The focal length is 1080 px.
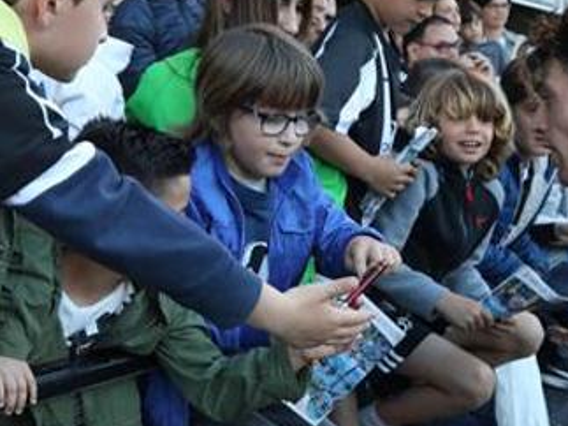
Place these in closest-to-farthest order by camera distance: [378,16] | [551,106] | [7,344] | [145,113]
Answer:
[7,344] < [551,106] < [145,113] < [378,16]

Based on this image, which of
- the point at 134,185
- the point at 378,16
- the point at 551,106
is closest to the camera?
the point at 134,185

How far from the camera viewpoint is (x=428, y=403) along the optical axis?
3.76 m

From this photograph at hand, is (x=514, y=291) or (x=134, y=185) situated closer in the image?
(x=134, y=185)

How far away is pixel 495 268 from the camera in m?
4.64

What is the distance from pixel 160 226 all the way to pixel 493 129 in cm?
260

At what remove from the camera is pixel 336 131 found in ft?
12.4

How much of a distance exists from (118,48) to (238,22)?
1.79 ft

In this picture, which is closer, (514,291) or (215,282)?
(215,282)

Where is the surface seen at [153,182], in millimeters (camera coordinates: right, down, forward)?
(-297, -70, 2440)

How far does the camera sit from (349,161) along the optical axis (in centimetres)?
372

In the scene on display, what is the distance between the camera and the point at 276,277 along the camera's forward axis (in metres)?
3.13

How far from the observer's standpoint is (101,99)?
3.48 meters

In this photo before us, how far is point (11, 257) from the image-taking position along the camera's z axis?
7.07 ft

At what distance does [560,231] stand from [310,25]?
1615mm

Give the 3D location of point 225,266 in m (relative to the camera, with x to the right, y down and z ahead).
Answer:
(-0.10, 0.09, 1.78)

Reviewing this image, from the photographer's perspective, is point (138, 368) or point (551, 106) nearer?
point (138, 368)

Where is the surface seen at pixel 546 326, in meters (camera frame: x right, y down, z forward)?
(1.21, 0.53, 5.22)

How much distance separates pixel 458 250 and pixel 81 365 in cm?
232

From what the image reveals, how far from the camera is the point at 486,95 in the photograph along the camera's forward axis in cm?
410

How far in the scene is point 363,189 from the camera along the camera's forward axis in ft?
12.8

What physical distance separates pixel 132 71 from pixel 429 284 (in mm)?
1513

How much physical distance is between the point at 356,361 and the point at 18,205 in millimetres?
1221
